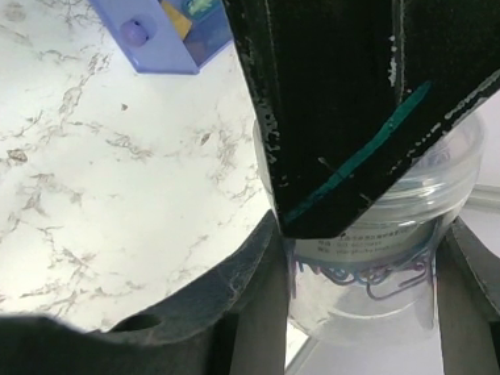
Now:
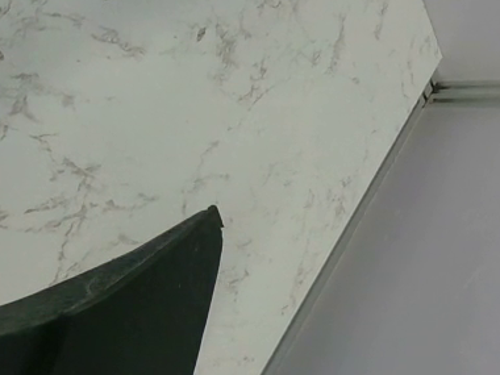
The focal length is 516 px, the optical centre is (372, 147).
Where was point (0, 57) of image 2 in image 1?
[24, 159]
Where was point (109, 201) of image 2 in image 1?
[98, 289]
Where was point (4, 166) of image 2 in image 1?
[10, 254]
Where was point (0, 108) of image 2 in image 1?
[16, 203]
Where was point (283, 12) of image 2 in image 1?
hidden
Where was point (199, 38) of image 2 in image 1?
[202, 143]
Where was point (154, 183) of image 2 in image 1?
[142, 273]
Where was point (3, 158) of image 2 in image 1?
[10, 247]
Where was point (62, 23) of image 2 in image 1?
[82, 130]
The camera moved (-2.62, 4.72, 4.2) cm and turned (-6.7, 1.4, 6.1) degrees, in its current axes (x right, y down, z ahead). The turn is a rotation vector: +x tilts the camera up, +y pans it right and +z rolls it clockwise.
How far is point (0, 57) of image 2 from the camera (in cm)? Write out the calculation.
Same point in image 1: (24, 159)
Lens distortion: too large to triangulate
Depth ≈ 30.2 cm
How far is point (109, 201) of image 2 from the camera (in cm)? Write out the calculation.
Same point in image 1: (98, 289)
Lens distortion: small
Without the rotation = (98, 289) rotated by (6.7, -1.4, -6.1) degrees = (103, 256)
Parallax in y = 256 − 201 = 55 px
Pixels from centre = 256 − 147 = 109 px
Depth = (focal length × move down − pixels from centre × move ahead) / parallax = (516 × 4.72 − 109 × 4.2) / 55 = (2435.52 − 457.8) / 55 = 1977.72 / 55 = 36.0 cm
